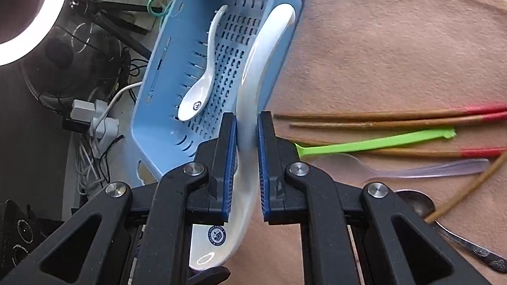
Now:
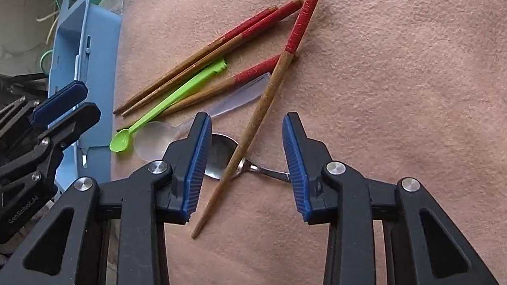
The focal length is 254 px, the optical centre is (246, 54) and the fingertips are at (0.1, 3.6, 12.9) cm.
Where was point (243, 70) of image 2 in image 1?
[467, 146]
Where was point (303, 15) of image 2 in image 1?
out of view
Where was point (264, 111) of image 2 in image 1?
[474, 190]
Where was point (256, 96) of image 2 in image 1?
[468, 172]
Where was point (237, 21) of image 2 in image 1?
[475, 97]
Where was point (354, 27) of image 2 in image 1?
out of view
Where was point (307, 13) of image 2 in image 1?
out of view
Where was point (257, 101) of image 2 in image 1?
[467, 177]
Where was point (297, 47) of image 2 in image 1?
out of view
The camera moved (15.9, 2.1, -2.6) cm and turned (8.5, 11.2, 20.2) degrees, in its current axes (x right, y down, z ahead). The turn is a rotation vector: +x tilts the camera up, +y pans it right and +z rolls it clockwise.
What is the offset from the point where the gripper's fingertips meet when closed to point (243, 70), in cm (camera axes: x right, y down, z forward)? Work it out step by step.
In image 1: (467, 146)
Lens distortion: too large to triangulate
Estimated depth ≈ 17.8 cm
Right of the camera = (x − centre x) × depth / focal length = (243 − 246) × 17.8 / 254 = -0.2 cm
Down from the camera = (y − centre y) × depth / focal length = (70 − 54) × 17.8 / 254 = 1.1 cm
Offset = (right, down, depth) − fingertips = (-0.2, 1.1, 17.8) − (0.1, 3.6, 12.9) = (-0.3, -2.5, 4.9) cm
Would closing now pinch that exact spot? no
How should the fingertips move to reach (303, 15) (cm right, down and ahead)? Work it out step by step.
In image 1: out of view, so can't triangulate
Estimated depth ≈ 14.5 cm
Right of the camera = (x − centre x) × depth / focal length = (303 − 246) × 14.5 / 254 = 3.3 cm
Down from the camera = (y − centre y) × depth / focal length = (15 − 54) × 14.5 / 254 = -2.2 cm
Offset = (right, down, depth) − fingertips = (3.3, -2.2, 14.5) − (0.1, 3.6, 12.9) = (3.2, -5.8, 1.6) cm
Would closing now pinch that exact spot? no
